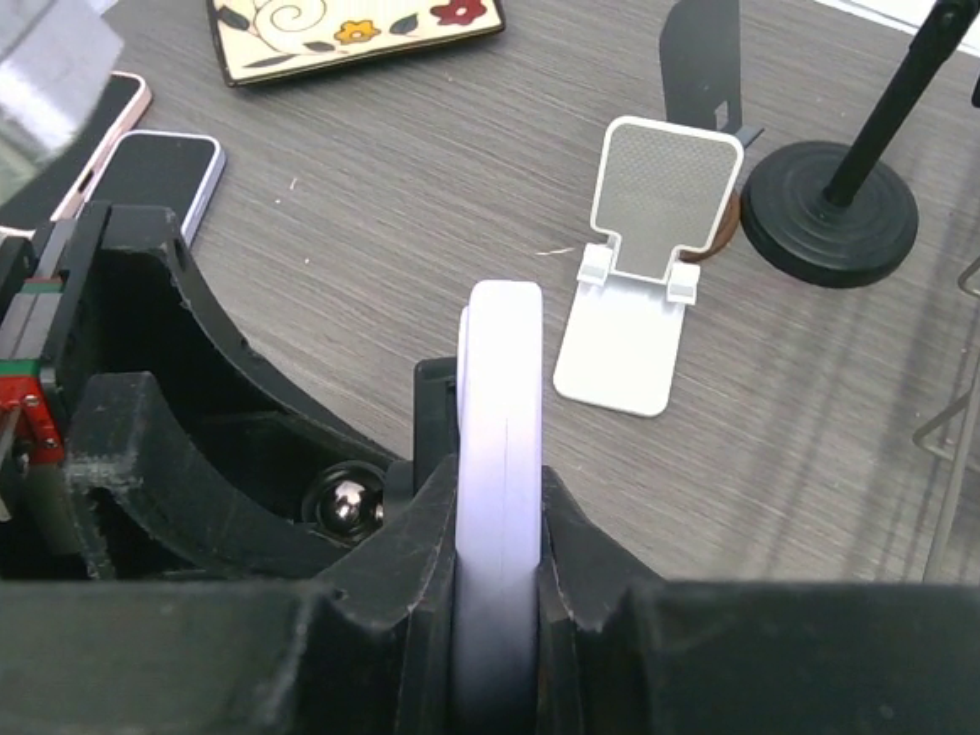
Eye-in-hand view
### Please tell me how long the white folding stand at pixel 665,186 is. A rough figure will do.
15 cm

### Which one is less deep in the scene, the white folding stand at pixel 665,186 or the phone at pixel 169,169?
The white folding stand

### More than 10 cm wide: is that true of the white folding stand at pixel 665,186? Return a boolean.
False

